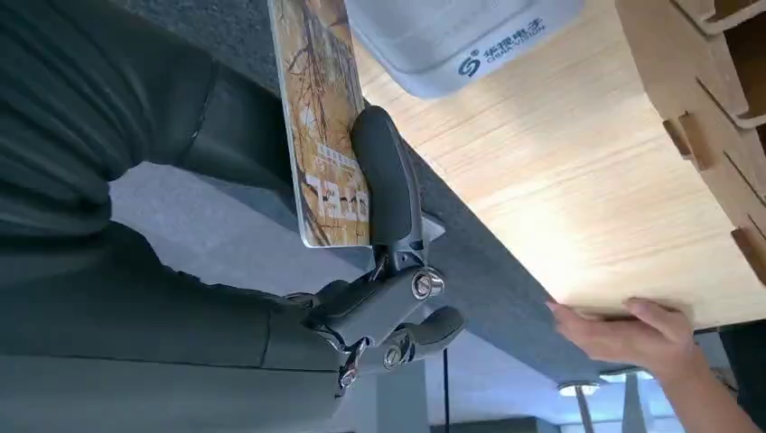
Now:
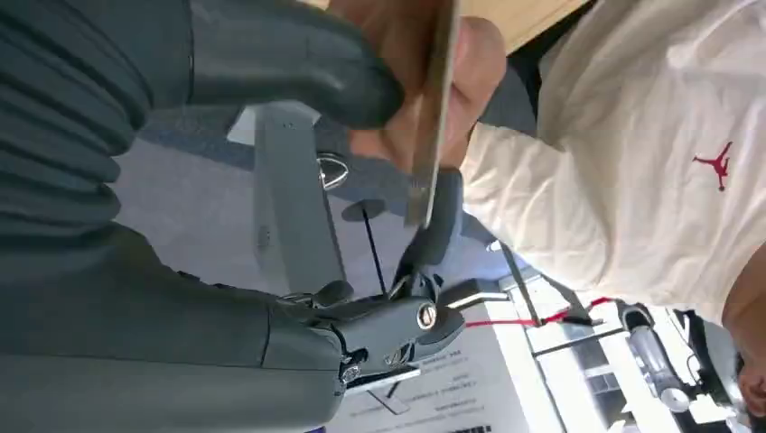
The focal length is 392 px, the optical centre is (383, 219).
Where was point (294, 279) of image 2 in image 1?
[384, 406]
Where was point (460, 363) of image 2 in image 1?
out of view
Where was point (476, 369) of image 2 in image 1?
out of view
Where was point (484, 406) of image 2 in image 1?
out of view
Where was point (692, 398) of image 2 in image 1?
out of view
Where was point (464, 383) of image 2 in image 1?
out of view
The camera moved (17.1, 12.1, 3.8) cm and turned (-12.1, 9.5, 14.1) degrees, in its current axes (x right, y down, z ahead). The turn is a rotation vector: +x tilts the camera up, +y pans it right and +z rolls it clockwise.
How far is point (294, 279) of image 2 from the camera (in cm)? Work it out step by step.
In image 1: (384, 406)
Lens distortion: small
Without the rotation = (384, 406) rotated by (12.1, -9.5, -14.1) degrees = (354, 316)
Parallax in x = 354 - 294 = 60 px
Pixels from centre = 354 - 383 = -29 px
Depth = (focal length * move right - pixels from centre * move ahead) / parallax = (392 * 17.1 - (-29) * 3.8) / 60 = (6703.2 - (-110.2)) / 60 = 6813.4 / 60 = 113.6 cm
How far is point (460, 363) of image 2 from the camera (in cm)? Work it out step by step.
In image 1: out of view, so can't triangulate
Depth ≈ 497.2 cm
